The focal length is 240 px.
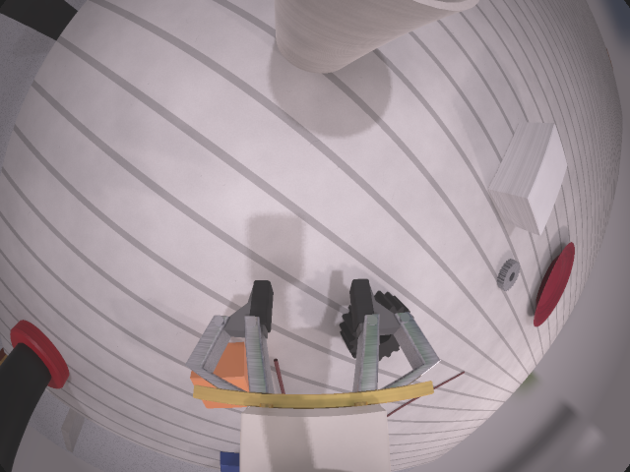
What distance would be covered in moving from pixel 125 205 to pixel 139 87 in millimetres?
77

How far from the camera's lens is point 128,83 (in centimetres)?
9.9

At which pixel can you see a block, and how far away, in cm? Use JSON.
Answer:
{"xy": [530, 176], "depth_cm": 14.5}

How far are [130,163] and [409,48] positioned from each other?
8.21 inches

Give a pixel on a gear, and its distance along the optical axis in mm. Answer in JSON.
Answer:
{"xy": [506, 272], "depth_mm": 217}

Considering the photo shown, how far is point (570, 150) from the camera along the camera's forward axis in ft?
0.719

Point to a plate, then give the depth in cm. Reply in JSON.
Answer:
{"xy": [553, 284], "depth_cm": 30.1}

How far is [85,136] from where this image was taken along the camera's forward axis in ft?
0.327

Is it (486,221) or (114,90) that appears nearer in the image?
(114,90)

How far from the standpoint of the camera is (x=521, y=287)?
0.849 feet

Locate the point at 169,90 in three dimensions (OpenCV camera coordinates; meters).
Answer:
(-0.088, -0.088, 0.110)

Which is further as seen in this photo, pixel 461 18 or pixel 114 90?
pixel 461 18

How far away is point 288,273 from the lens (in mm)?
163

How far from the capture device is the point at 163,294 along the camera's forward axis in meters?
0.146

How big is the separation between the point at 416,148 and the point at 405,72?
59 millimetres

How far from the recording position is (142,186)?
0.402ft

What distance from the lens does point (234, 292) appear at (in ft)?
0.519

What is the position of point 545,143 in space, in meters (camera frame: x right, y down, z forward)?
(0.211, -0.085, 0.137)

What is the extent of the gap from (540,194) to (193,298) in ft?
0.973
